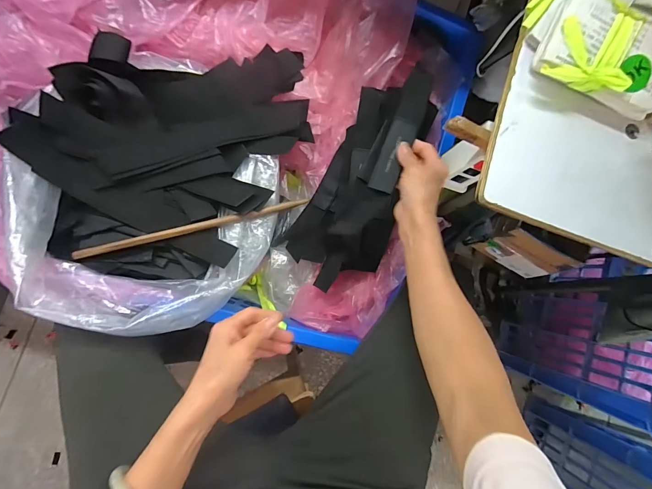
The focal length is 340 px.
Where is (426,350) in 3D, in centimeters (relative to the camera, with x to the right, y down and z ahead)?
(10.7, 11.3, 36.2)

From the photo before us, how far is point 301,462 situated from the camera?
1.378ft

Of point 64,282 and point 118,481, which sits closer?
point 118,481

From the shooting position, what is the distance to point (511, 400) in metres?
0.307

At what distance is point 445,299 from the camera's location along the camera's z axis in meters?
0.358

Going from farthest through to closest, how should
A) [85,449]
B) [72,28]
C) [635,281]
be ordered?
1. [635,281]
2. [72,28]
3. [85,449]

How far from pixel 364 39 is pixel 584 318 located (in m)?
0.781

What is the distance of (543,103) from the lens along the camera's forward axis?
308mm

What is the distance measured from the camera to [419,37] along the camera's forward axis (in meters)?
0.635

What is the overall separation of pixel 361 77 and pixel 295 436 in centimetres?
55.9

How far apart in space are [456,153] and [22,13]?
2.303ft

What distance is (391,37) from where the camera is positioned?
566mm

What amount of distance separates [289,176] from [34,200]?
0.402 m

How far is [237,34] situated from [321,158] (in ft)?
0.790

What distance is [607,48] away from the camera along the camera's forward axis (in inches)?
10.91

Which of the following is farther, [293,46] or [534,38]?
[293,46]

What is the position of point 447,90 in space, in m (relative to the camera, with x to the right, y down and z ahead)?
(0.217, -0.275, 0.597)

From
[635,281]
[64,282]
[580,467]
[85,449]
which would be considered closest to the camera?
[85,449]

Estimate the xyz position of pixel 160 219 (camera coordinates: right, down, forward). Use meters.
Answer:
(-0.255, -0.039, 0.519)

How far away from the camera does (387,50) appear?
0.556 metres

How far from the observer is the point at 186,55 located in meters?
0.592

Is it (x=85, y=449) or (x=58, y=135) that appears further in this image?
(x=58, y=135)

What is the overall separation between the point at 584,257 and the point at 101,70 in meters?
0.939
